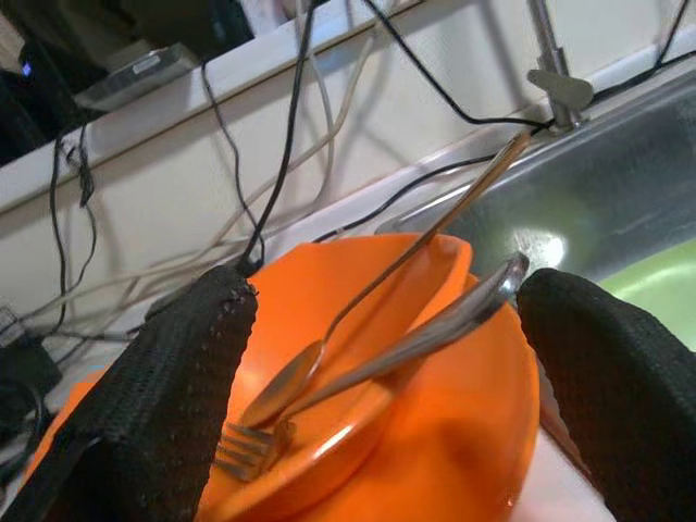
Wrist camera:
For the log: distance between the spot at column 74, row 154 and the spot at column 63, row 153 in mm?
25mm
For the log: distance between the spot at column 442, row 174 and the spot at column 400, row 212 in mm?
84mm
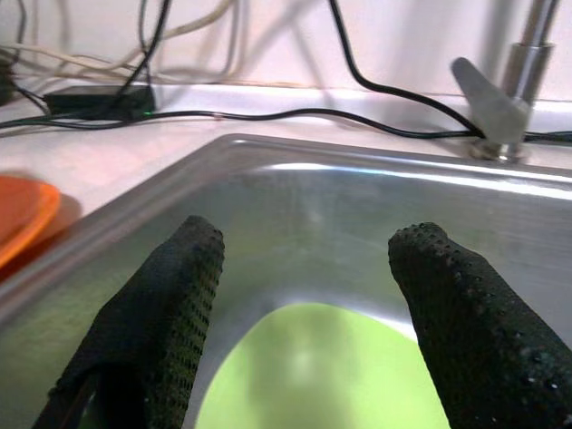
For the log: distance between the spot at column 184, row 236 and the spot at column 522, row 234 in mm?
277mm
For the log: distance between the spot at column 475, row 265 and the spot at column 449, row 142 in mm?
294mm
